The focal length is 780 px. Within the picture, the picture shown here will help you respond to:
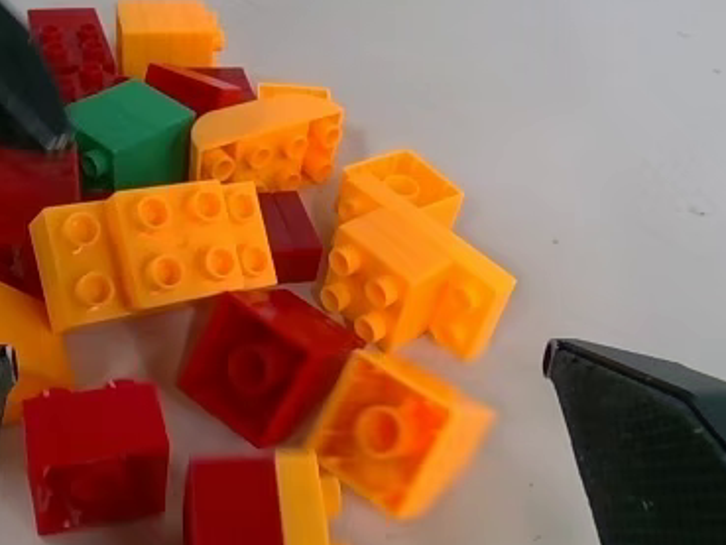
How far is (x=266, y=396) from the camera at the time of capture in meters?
0.200

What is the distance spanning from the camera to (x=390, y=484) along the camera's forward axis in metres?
0.192

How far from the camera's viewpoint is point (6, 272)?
202 millimetres

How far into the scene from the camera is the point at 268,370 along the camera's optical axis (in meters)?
0.198

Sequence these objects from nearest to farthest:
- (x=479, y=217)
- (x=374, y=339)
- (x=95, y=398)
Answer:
(x=95, y=398)
(x=374, y=339)
(x=479, y=217)

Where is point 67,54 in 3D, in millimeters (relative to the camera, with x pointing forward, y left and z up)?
(288, 113, 85)

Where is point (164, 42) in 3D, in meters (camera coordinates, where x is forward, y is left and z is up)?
(0.298, 0.078, 0.090)

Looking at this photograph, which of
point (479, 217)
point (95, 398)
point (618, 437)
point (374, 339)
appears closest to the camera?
point (618, 437)

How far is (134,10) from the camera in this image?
306 millimetres

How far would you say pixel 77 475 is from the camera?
161 mm

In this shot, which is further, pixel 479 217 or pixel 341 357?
pixel 479 217

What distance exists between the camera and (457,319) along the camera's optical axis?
236 mm

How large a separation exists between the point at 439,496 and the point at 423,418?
0.089 feet

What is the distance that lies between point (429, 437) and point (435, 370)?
0.156ft

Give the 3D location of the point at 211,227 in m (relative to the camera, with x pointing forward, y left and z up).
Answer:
(0.209, 0.042, 0.012)

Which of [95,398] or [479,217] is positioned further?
[479,217]

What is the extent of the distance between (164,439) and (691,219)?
24.1 cm

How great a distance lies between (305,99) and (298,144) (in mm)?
19

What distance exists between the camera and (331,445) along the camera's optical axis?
197mm

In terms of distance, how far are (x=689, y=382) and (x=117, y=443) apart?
0.397 ft

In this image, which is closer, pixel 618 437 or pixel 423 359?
pixel 618 437

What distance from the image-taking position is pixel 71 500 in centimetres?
16.6

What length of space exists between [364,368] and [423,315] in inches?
1.79
